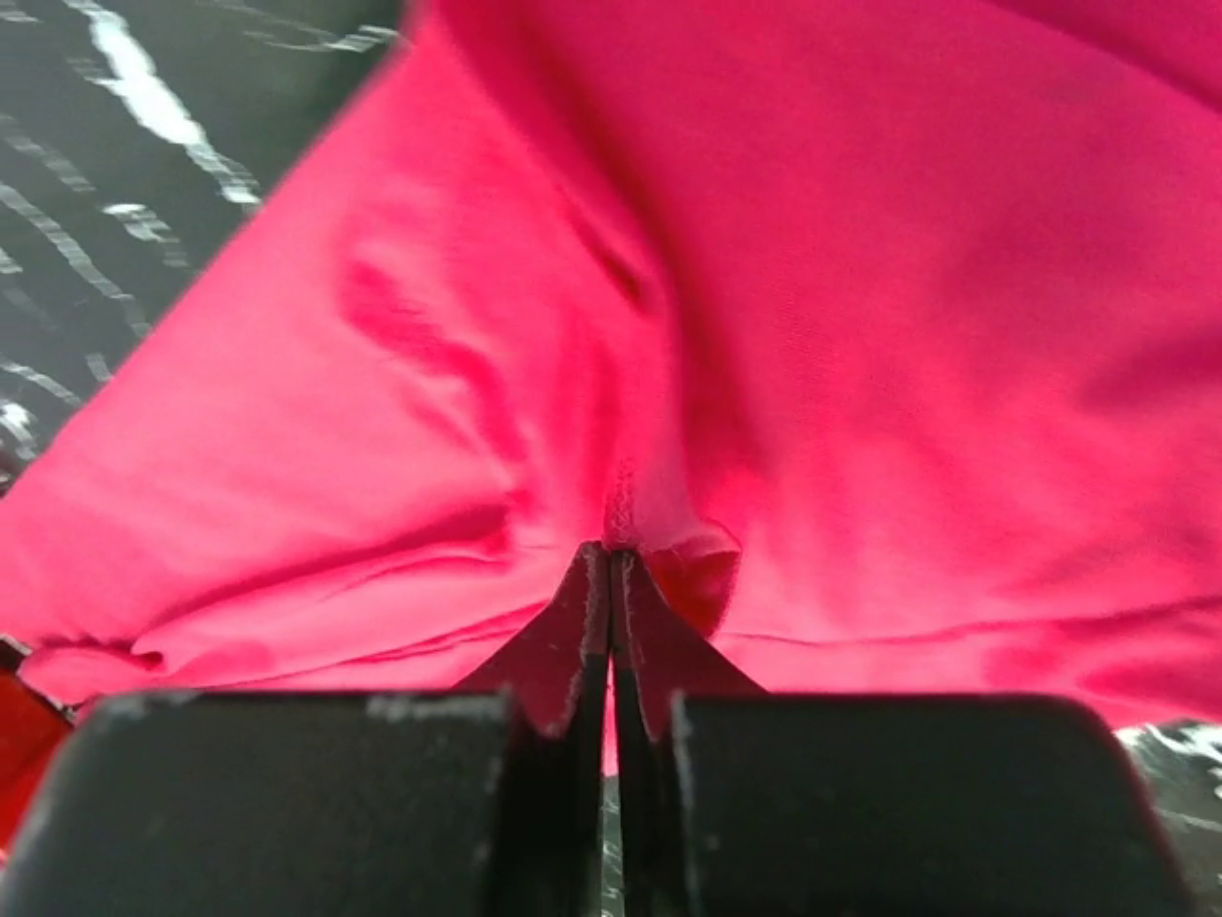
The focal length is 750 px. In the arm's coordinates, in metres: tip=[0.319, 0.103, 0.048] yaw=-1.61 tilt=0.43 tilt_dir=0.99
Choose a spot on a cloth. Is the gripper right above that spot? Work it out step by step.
Cloth: pixel (816, 304)
Spot straight below the gripper: (628, 531)
Gap right in the image ≈ 0.028 m
Gap up in the image ≈ 0.045 m
Image right, in the arm's axes = (cos(yaw), sin(yaw)) = (cos(-1.61), sin(-1.61)) = (-0.039, -0.999)
Image up, in the arm's axes = (-sin(yaw), cos(yaw)) = (0.999, -0.039)
Move = gap right · image right + gap up · image up = 0.028 · (-0.039, -0.999) + 0.045 · (0.999, -0.039) = (0.044, -0.030) m
Goal = tip + move = (0.319, 0.103) + (0.044, -0.030) = (0.363, 0.073) m
Distance to move = √(0.044² + (-0.030)²) = 0.053 m
Lined up (within 0.02 m)? 0.053 ≥ 0.02, so no
